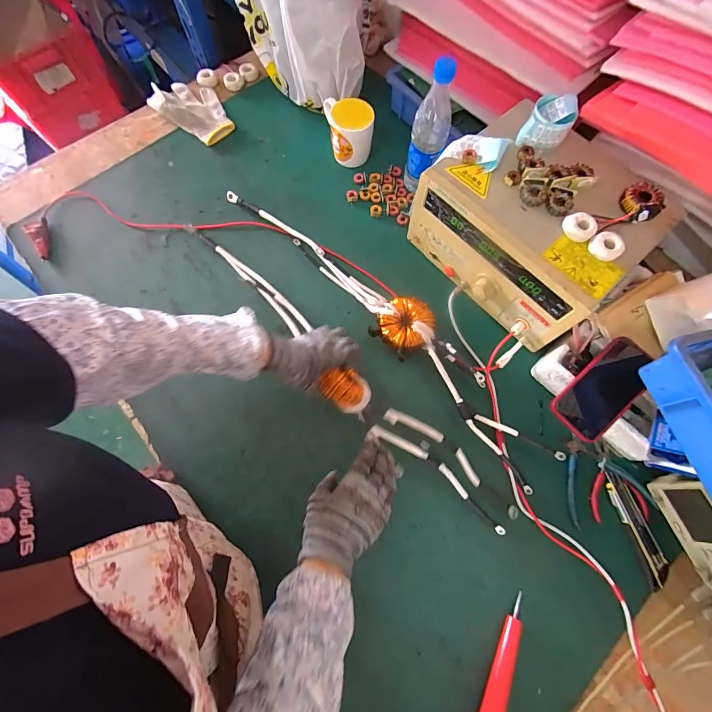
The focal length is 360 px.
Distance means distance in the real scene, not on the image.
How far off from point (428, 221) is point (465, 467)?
0.408 m

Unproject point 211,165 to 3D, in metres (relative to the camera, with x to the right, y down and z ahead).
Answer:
(-0.306, -0.402, 0.752)

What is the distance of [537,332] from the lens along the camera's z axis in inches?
22.79

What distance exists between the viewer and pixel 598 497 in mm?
553

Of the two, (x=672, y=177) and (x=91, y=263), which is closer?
(x=672, y=177)

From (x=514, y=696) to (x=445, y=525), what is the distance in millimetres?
227

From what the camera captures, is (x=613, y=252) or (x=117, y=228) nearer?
(x=613, y=252)

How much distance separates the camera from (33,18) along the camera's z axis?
101.9 cm

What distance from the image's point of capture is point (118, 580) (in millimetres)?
202

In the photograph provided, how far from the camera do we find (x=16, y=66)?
1.036 m

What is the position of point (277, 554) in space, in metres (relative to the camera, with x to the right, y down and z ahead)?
(-0.110, 0.280, 0.501)

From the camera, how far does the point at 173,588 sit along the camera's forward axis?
0.753 ft

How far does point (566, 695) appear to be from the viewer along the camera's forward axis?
1.561ft

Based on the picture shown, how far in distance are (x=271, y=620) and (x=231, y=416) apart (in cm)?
31.3

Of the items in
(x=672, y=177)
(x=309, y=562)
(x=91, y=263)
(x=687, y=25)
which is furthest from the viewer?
(x=91, y=263)

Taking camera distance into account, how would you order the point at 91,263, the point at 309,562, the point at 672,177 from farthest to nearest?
the point at 91,263
the point at 672,177
the point at 309,562

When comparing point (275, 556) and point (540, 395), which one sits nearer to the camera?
point (275, 556)

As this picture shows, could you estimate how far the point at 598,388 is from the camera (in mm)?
601

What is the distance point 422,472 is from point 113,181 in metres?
0.827

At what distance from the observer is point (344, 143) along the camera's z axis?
0.702 metres

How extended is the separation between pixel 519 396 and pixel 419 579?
0.339 metres

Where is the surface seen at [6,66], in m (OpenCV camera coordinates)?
(-1.022, -0.847, 1.041)

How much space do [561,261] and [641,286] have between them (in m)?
0.189
